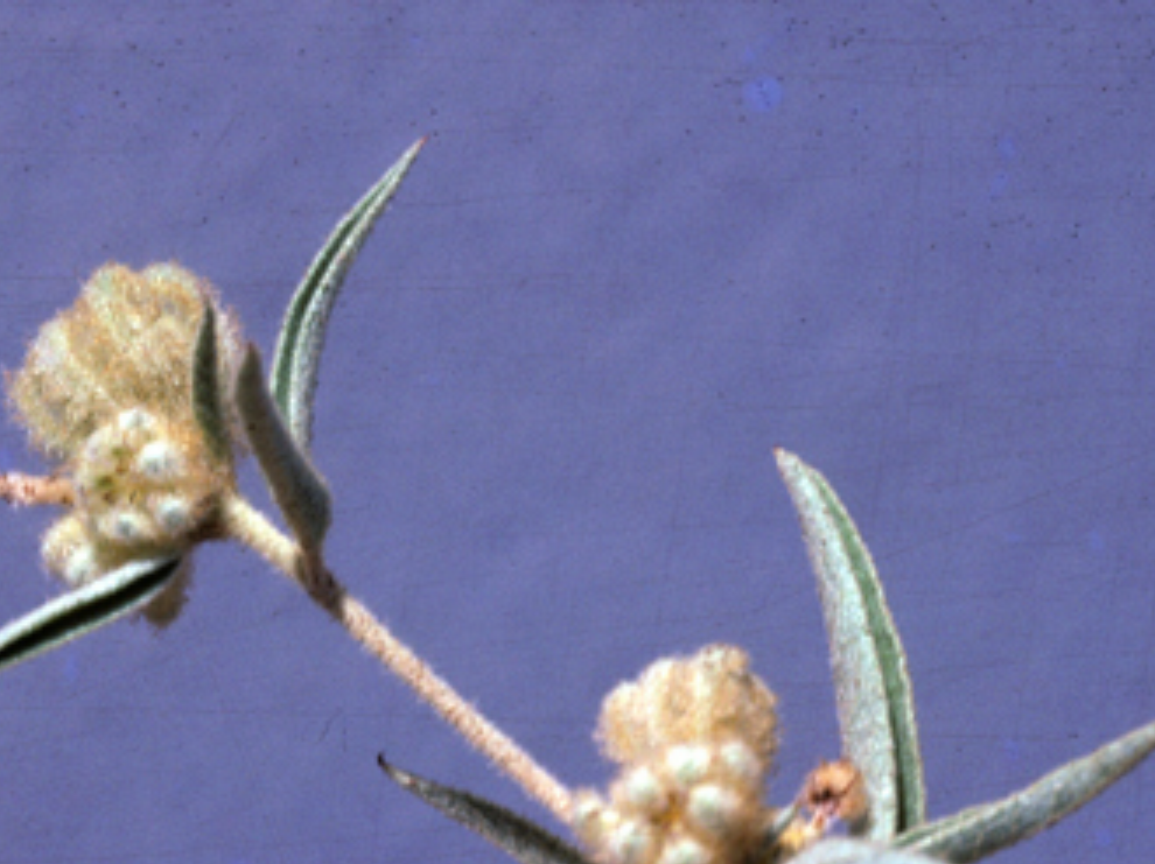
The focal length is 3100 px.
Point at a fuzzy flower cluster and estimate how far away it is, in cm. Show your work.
Pixel: (131, 421)
Opposite edges: (138, 271), (148, 613)
Apparent span = √((148 - 138)² + (613 - 271)²) = 342 px
Physical span ≈ 2.2 cm
Depth = focal length × physical span / apparent span = 3100 × 2.2 / 342 = 19.9 cm
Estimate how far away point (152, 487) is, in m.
0.201
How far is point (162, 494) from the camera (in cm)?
20.0
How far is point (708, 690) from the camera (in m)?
0.191
